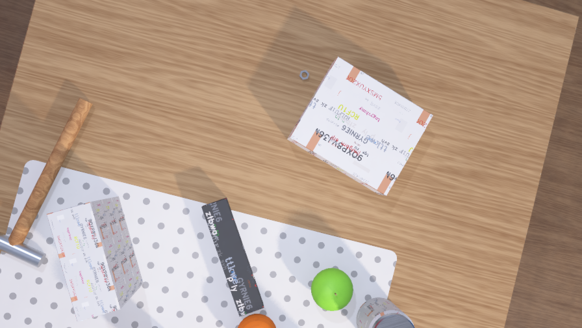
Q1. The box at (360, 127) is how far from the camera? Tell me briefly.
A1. The box at (360, 127) lies at roughly 1008mm from the camera.

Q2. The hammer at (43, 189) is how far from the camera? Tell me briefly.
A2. The hammer at (43, 189) lies at roughly 1001mm from the camera.

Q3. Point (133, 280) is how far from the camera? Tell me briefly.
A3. Point (133, 280) lies at roughly 967mm from the camera.

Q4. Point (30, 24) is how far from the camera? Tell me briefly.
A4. Point (30, 24) lies at roughly 1026mm from the camera.

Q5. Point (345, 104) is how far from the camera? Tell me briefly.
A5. Point (345, 104) lies at roughly 1006mm from the camera.

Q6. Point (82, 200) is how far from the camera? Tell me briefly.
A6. Point (82, 200) lies at roughly 1029mm from the camera.

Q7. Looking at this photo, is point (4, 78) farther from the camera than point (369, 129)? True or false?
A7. True

